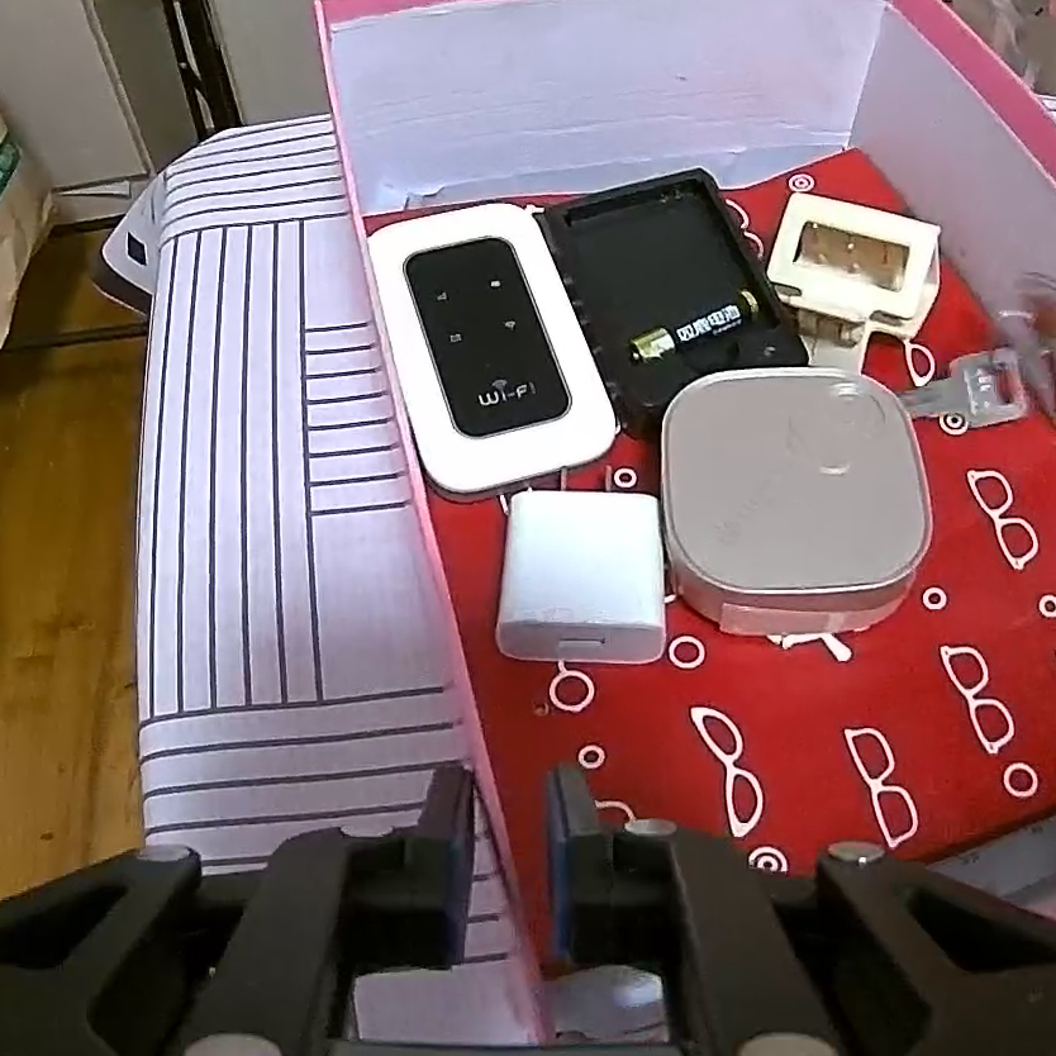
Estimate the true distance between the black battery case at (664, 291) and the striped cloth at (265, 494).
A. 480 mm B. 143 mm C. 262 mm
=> B
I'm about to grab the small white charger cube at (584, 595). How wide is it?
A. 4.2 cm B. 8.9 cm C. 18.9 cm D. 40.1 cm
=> A
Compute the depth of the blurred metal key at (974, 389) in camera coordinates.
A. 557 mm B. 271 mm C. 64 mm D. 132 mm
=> B
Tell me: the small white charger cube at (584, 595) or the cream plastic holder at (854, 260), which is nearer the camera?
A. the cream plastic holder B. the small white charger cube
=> B
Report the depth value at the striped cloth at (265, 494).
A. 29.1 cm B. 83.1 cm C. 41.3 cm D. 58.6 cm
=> A
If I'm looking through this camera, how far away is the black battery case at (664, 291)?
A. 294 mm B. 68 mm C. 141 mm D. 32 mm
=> A
